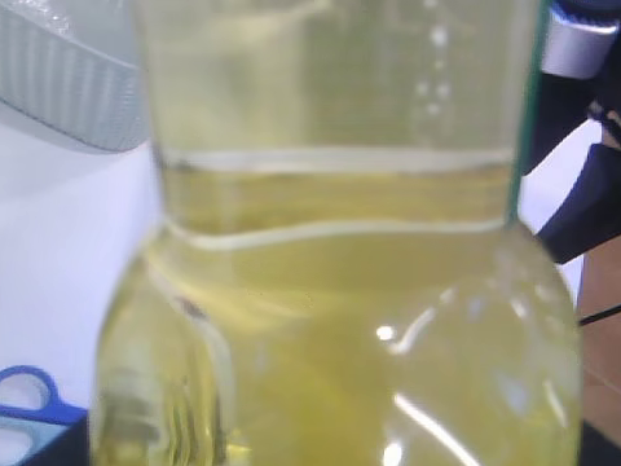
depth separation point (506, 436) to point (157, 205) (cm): 33.5
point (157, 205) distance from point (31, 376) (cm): 13.6
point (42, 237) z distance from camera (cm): 38.3
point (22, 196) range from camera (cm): 39.5
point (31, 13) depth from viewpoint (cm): 43.8
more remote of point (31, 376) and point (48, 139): point (48, 139)
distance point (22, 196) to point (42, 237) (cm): 3.3
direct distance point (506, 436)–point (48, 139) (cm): 40.3
